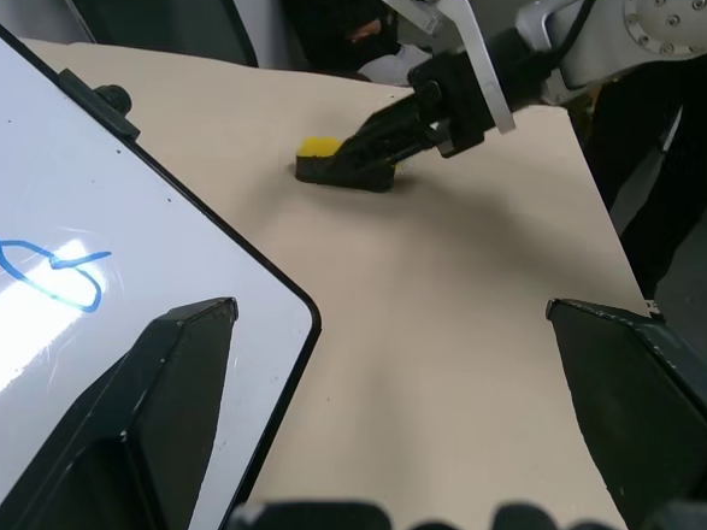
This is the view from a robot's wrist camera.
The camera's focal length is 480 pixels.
Question: In terms of depth, which comes first from the camera: the surface at <136, 175> or the surface at <494, 254>?
Answer: the surface at <136, 175>

Question: i need the depth for the surface at <502, 81>
[centimetres]
Answer: 26.1 centimeters

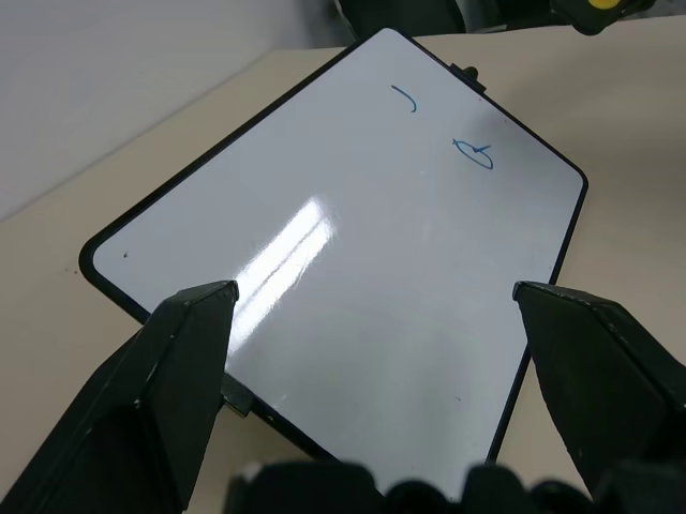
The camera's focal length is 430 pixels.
Question: In terms of depth, which comes first from the camera: the surface at <327, 150> or the surface at <652, 411>?
Answer: the surface at <652, 411>

Question: i need the depth for the surface at <599, 333>
[centimetres]
Answer: 7.2 centimeters

